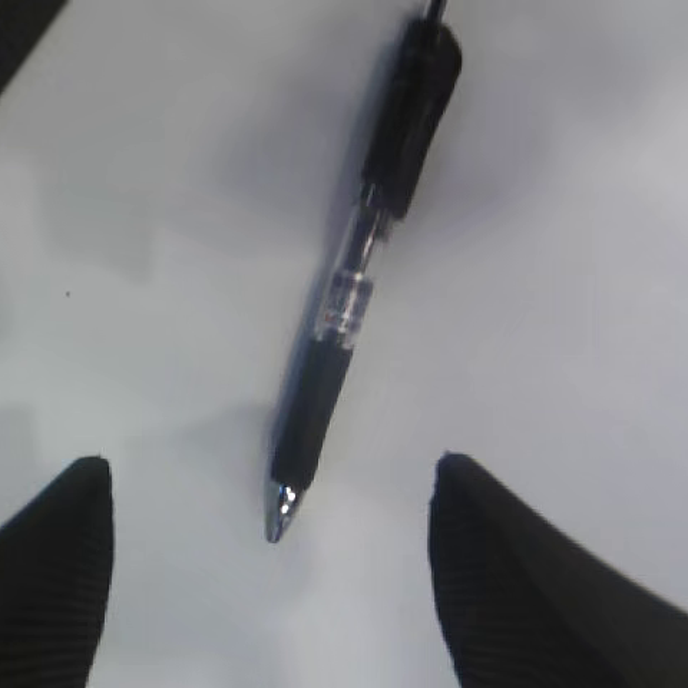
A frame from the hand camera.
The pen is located 11.5 centimetres from the end effector's fingertips.
